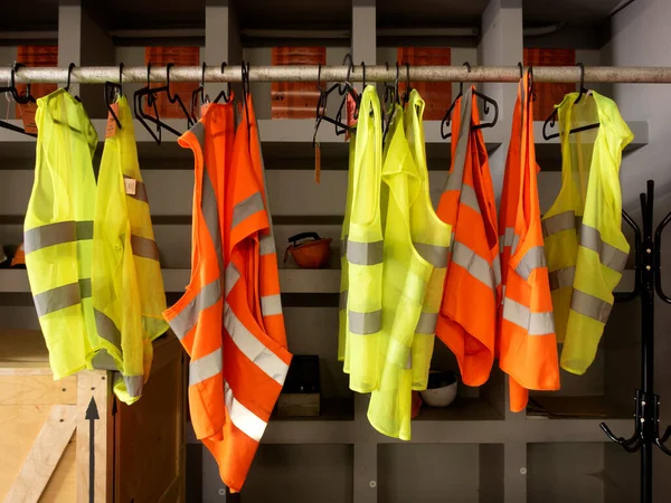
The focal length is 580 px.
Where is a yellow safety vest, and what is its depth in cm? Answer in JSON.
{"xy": [400, 286], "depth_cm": 117.1}
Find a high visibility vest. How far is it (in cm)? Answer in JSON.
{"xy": [232, 295], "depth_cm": 118.3}
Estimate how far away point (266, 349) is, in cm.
118.0
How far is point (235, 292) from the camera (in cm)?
118.3
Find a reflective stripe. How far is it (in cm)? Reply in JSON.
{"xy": [211, 216], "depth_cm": 114.8}
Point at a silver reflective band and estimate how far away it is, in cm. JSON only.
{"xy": [254, 347], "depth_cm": 118.0}
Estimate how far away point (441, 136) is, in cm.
166.0
